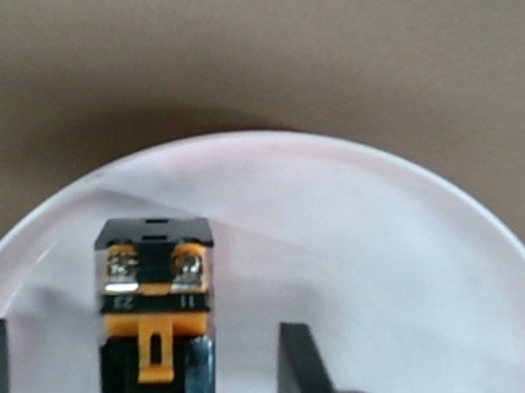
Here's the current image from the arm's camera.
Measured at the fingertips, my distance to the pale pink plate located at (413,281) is 8.0 cm.
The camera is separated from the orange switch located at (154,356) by 15.4 cm.
